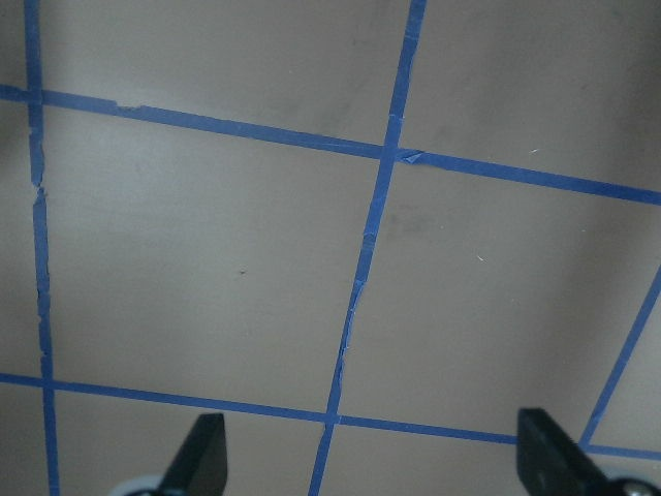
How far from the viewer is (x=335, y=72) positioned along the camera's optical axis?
0.318 metres

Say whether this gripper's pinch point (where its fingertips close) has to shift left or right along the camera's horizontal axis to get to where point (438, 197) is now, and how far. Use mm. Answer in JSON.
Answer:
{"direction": "right", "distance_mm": 66}

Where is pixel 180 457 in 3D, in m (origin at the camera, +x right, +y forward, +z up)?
(-0.038, 0.120, -0.052)

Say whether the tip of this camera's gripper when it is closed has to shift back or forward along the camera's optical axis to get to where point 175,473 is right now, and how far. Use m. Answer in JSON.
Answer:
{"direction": "back", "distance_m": 0.049}

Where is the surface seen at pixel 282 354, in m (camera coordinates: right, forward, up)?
(-0.041, 0.398, -0.087)

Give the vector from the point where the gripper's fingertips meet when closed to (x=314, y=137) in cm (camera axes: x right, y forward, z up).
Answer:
(-2.4, 17.3, 13.6)

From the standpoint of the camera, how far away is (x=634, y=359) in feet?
1.335

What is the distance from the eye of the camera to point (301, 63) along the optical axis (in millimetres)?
316

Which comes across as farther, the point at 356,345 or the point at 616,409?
the point at 616,409

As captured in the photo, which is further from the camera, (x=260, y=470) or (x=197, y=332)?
(x=260, y=470)

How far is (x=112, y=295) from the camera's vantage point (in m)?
0.374

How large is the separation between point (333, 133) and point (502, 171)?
0.125 meters

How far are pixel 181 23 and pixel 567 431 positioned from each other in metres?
0.457

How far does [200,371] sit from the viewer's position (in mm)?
402

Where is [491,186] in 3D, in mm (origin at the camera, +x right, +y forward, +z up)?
(116, 349, 46)

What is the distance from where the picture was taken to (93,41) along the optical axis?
1.011 ft

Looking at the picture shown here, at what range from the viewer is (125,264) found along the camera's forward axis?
36.4 cm

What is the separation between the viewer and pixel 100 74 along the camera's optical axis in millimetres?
315

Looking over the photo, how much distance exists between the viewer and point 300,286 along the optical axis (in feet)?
1.230

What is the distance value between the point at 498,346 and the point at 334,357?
0.137 m

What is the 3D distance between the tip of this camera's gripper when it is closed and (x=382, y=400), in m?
0.269

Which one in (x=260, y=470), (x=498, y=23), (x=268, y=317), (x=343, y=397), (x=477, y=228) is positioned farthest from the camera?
(x=260, y=470)

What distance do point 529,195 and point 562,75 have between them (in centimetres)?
8.4

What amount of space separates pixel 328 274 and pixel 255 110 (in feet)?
0.435

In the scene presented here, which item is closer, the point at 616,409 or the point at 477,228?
the point at 477,228

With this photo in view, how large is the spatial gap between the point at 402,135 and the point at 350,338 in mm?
167

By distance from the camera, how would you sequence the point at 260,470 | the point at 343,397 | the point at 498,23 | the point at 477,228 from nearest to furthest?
the point at 498,23, the point at 477,228, the point at 343,397, the point at 260,470
